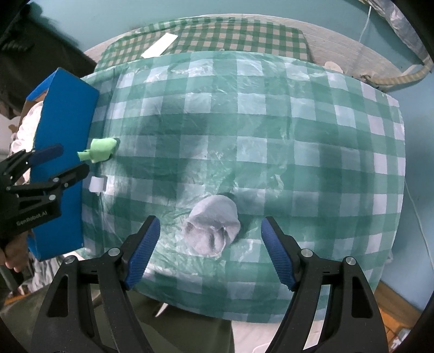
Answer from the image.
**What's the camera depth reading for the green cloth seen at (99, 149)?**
0.202 m

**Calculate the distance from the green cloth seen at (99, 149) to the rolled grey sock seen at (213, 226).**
0.192 m

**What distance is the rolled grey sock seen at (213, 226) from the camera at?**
0.144 m

